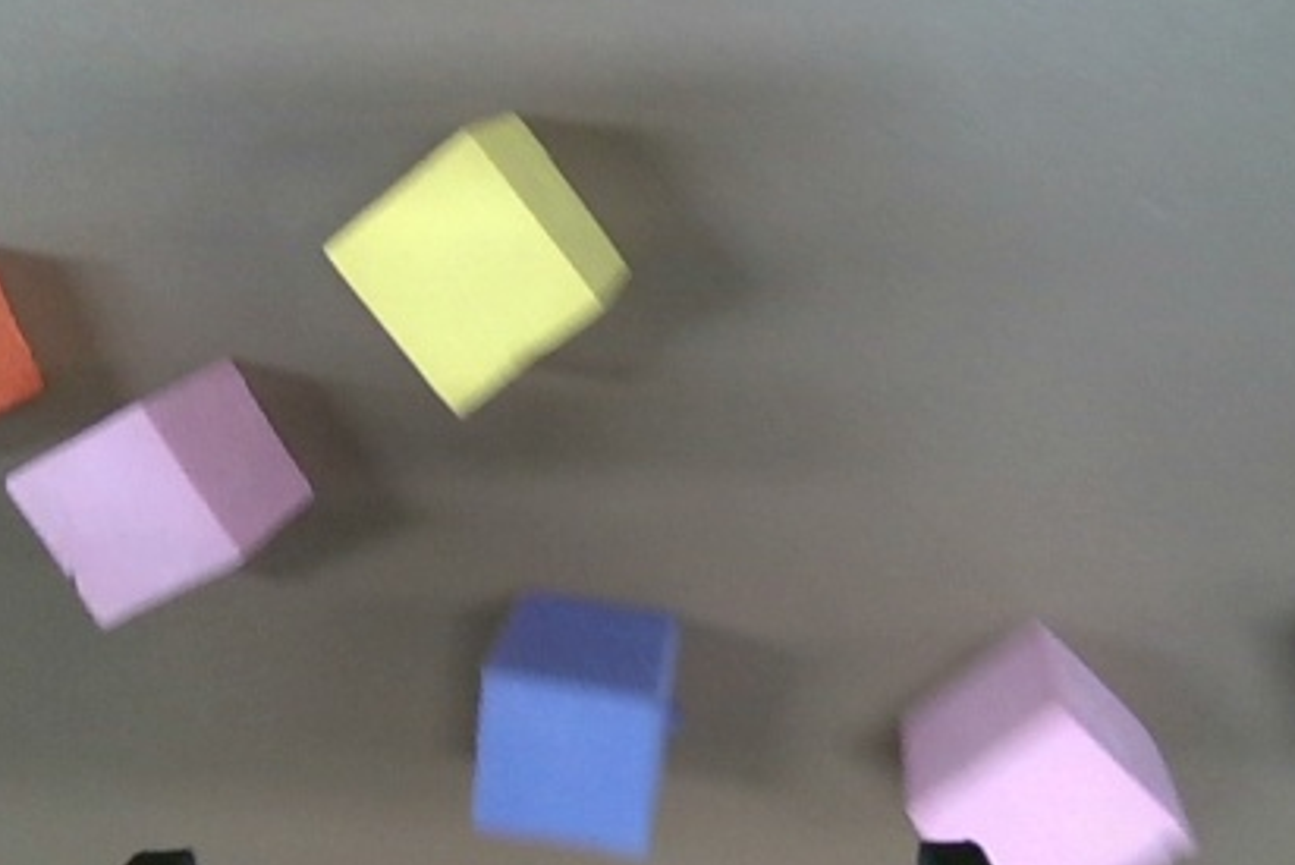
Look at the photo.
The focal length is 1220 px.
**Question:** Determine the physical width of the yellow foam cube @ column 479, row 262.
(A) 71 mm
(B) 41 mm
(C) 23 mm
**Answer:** A

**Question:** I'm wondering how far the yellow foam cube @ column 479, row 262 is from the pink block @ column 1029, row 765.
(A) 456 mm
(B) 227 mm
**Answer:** B

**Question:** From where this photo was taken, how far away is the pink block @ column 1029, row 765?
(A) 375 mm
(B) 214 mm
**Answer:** A

